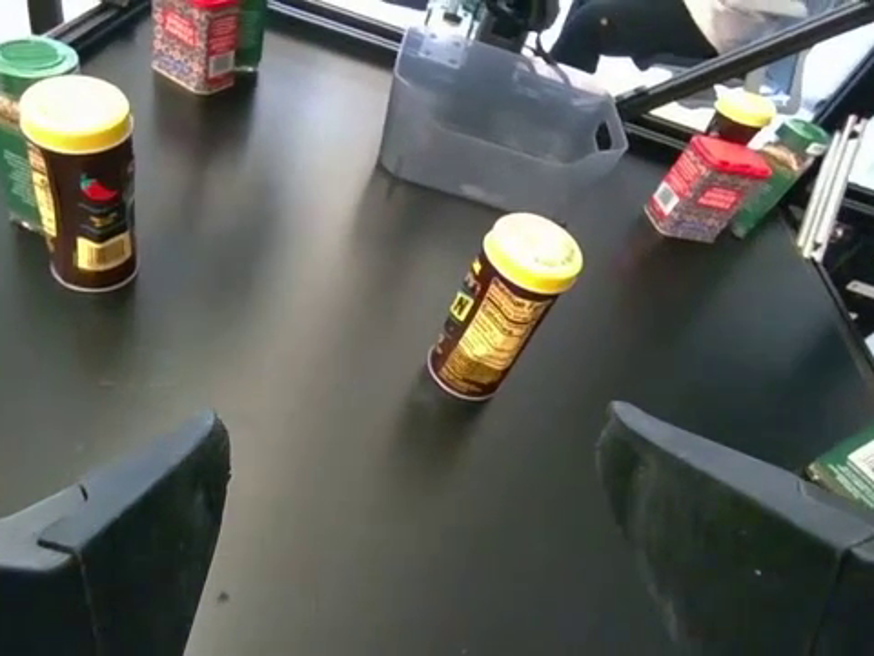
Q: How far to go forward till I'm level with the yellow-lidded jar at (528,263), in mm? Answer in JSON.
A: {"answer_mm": 210}
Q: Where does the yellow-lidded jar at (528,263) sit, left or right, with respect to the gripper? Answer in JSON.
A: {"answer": "right"}
